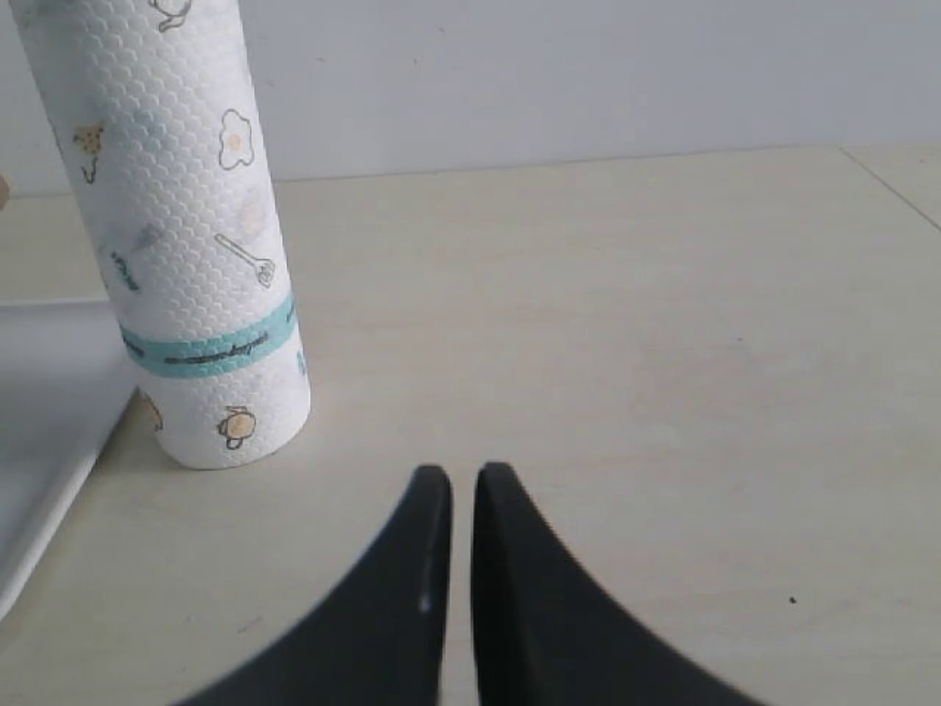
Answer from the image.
The left/right displacement of the paper towel roll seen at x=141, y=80 relative to the tool tip is 118 mm left.
The approach depth from the fingertips to the paper towel roll is about 184 mm.
The vertical component of the paper towel roll's offset from the gripper axis, in the wrist image, is 61 mm up.
